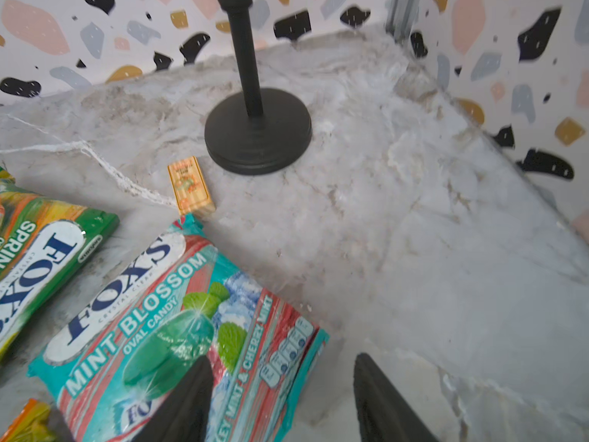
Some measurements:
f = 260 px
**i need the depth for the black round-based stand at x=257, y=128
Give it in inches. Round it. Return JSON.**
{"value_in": 10}

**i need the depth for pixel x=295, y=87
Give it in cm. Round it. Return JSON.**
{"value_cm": 32}

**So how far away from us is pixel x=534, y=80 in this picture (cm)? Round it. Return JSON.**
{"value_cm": 27}

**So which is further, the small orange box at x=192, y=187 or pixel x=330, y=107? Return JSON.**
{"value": "pixel x=330, y=107"}

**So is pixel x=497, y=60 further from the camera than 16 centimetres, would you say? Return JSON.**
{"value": true}

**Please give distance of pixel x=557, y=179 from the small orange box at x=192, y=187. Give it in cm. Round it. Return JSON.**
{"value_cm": 36}

